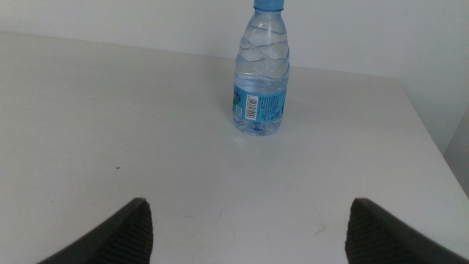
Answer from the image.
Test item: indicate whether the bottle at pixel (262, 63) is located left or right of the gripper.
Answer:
Right.
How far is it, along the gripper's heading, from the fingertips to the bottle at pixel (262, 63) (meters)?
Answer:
0.28 meters.
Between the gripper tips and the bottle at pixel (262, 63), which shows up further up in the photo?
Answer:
The bottle at pixel (262, 63).
